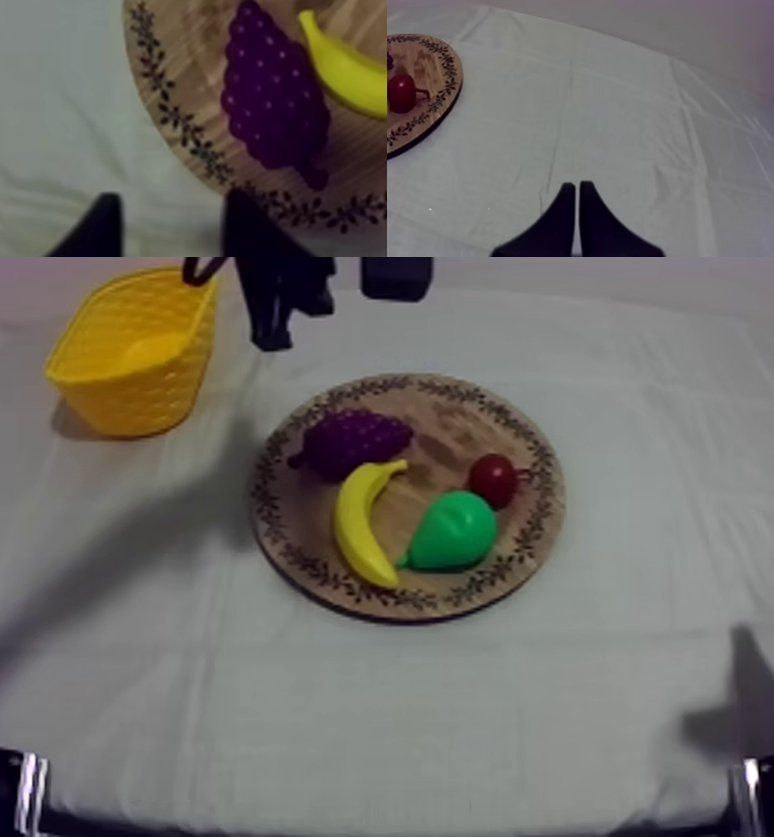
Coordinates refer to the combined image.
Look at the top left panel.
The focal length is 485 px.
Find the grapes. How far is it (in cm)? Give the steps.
Location: (276, 101)
Edge pixels: (241, 3), (295, 169)
Span in the image = √((295 - 241)² + (169 - 3)²) = 175 px
True span ≈ 12.1 cm
Distance from the camera = focal length × true span / span in the image = 485 × 12.1 / 175 = 33.5 cm
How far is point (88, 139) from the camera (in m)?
0.45
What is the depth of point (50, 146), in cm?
47.2
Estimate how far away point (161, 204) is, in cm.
42.1
